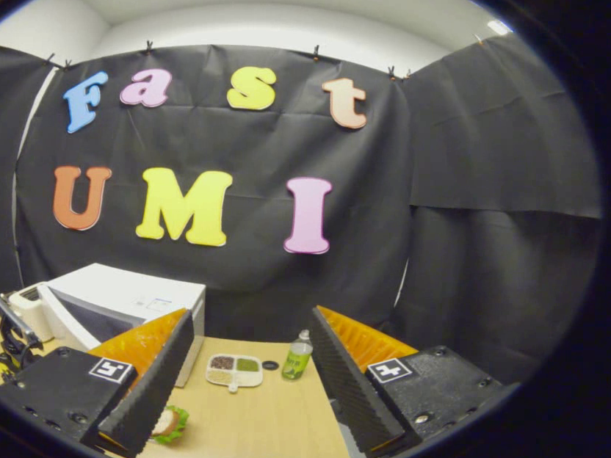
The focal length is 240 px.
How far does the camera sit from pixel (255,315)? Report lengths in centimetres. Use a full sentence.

In this image, the depth of pixel (255,315) is roughly 85.6 centimeters.

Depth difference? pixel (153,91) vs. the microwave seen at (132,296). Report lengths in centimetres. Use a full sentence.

Seen from the camera, pixel (153,91) lies further off than the microwave seen at (132,296) by about 23.0 centimeters.

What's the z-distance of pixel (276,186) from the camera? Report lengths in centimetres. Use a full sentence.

In this image, the depth of pixel (276,186) is roughly 85.5 centimeters.

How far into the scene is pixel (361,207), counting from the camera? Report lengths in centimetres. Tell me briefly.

Looking through the camera, pixel (361,207) is about 91.8 centimeters away.

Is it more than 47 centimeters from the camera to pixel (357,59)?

yes

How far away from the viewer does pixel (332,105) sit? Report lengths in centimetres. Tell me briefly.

Measured from the camera, pixel (332,105) is 87.1 centimeters away.

